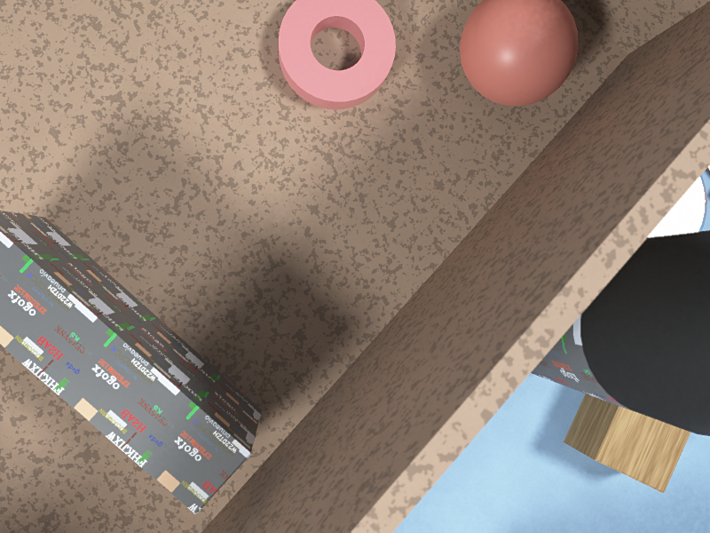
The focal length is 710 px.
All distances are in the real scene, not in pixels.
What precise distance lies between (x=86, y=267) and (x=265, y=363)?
0.116 m

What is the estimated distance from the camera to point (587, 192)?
0.918ft

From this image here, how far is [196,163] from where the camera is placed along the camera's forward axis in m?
0.422

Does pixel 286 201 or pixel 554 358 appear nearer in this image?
pixel 554 358

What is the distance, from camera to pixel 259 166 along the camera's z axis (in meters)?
0.426

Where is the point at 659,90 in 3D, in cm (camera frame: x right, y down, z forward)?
(13.3, -7.7, 30.9)

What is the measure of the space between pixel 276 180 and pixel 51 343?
16.3cm

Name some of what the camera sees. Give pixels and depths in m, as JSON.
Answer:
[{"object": "ball", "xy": [518, 49], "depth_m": 0.379}, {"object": "block", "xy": [627, 441], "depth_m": 0.402}]

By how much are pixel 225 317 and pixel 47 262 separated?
11.5 cm

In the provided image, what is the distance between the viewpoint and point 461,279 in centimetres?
35.1

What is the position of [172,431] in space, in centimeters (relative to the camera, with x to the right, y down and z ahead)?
(-8.4, 7.6, 32.7)

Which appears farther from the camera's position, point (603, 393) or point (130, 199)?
point (130, 199)

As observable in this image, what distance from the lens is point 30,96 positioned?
1.354 feet

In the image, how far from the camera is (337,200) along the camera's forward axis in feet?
1.412

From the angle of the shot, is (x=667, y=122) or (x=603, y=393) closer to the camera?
(x=667, y=122)

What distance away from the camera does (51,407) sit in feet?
1.347

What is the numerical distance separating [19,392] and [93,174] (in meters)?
0.133

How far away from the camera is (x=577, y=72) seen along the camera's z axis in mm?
448
